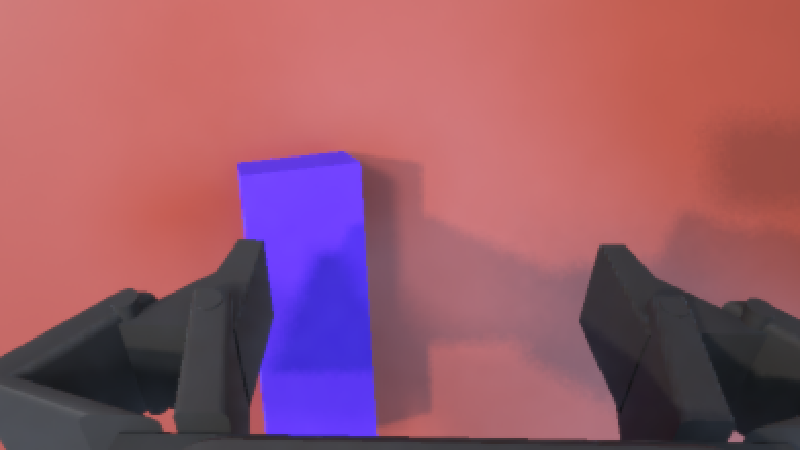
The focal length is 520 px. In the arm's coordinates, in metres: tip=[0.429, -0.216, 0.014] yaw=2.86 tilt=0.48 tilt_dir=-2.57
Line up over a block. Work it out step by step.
Block: at (314, 293)
Spot straight below the gripper: (363, 219)
Gap right in the picture ≈ -0.020 m
Gap up in the picture ≈ -0.014 m
Picture right, in the arm's axes = (cos(yaw), sin(yaw)) = (cos(2.86), sin(2.86)) = (-0.961, 0.278)
Picture up, in the arm's axes = (-sin(yaw), cos(yaw)) = (-0.278, -0.961)
Move = gap right × picture right + gap up × picture up = -0.020 × (-0.961, 0.278) + (-0.014) × (-0.278, -0.961) = (0.023, 0.008) m
Goal = tip + move = (0.429, -0.216) + (0.023, 0.008) = (0.452, -0.208) m
Distance to move = √(0.023² + 0.008²) = 0.024 m
Lined up before the move (within 0.02 m)? 0.024 ≥ 0.02, so no
